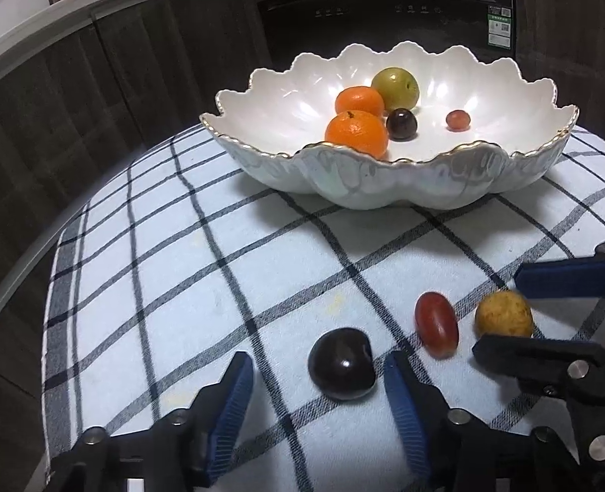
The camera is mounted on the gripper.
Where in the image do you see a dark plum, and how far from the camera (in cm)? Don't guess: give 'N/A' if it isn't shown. x=401, y=124, 23 cm
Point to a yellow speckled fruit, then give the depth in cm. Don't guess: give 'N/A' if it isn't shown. x=504, y=315, 10 cm
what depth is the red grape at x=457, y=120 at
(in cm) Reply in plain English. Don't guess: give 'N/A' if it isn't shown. About 23 cm.
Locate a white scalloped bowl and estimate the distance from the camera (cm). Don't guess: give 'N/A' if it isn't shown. x=423, y=179, 13 cm
